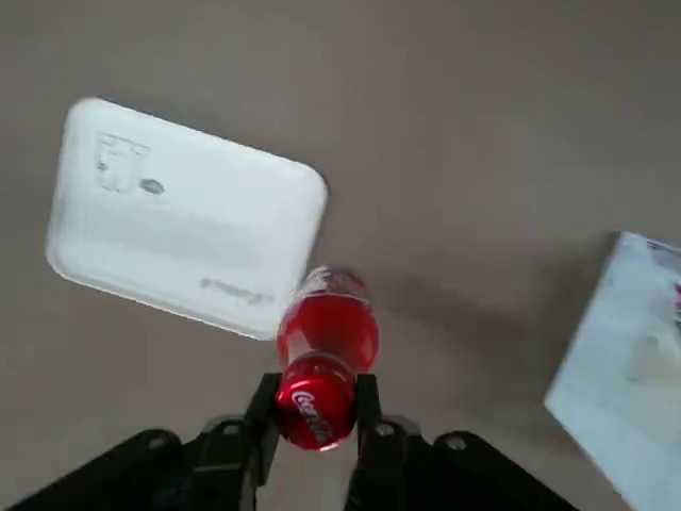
distance camera the point at column 45, row 32
A. 85.7 cm B. 158.6 cm C. 46.3 cm D. 293.6 cm
C

I want to know how far the point at column 360, row 224 is from the point at column 165, row 35.
A. 66.4 cm B. 30.5 cm
B

Which one is less deep in the scene, the point at column 294, row 367 or the point at column 484, row 408?
A. the point at column 294, row 367 B. the point at column 484, row 408
A

What's the depth of the point at column 165, row 35 in this frame?
A. 163.7 cm B. 86.7 cm C. 45.9 cm D. 309.2 cm
C

Guess how far the point at column 63, row 293 is from the lens.
A. 33.8 cm B. 82.1 cm C. 127.9 cm D. 52.6 cm
D

